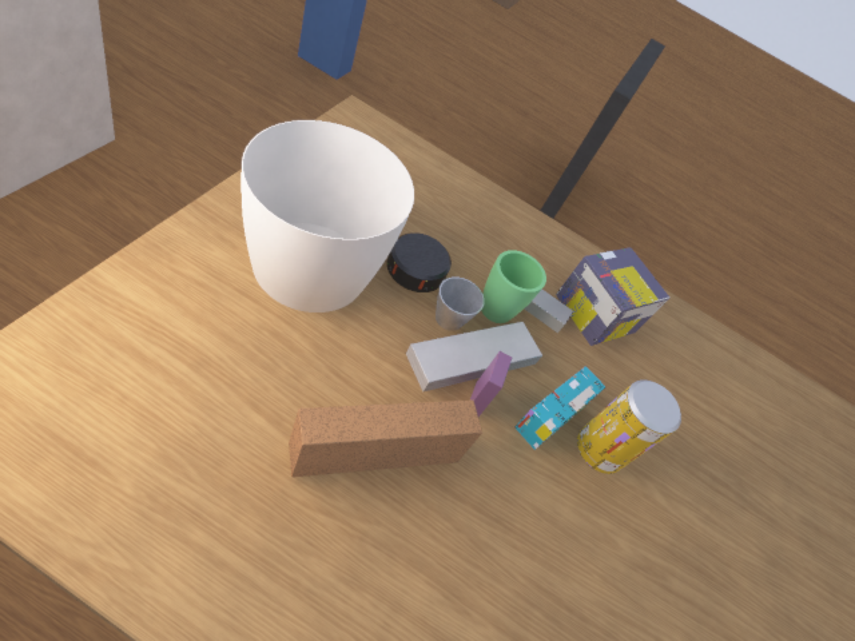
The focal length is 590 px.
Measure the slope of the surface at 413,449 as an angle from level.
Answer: 90 deg
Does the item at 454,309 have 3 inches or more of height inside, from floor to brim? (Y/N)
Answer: N
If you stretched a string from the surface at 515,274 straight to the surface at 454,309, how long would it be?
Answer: 4 inches
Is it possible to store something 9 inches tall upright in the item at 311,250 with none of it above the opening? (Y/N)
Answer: N
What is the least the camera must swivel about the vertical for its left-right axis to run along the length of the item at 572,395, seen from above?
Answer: 42 deg
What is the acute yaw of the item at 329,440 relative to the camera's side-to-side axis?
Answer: 12 deg
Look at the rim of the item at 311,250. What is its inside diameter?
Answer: 7 inches
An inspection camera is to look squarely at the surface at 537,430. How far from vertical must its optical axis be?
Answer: 90 deg
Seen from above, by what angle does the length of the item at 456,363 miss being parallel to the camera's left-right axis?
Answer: 24 deg
